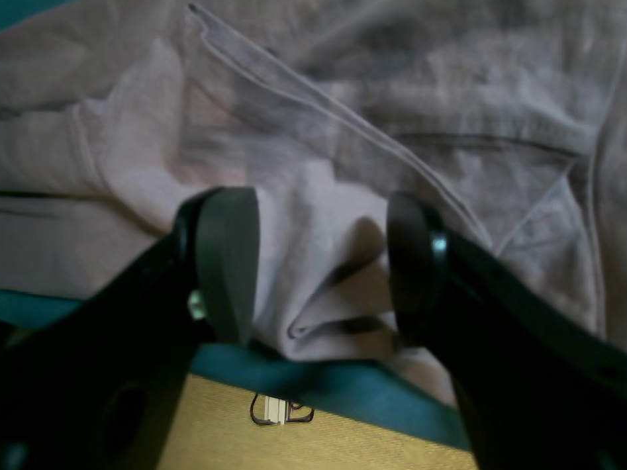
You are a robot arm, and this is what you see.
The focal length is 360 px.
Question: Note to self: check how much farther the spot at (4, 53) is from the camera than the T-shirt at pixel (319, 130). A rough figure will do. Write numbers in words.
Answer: seven centimetres

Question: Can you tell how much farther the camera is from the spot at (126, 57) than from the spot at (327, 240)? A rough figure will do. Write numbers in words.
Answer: five centimetres

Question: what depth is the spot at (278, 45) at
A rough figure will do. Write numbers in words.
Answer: fourteen centimetres

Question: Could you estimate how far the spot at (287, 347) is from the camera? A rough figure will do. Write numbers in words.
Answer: twelve centimetres

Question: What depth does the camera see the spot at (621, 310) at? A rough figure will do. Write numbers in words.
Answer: twelve centimetres

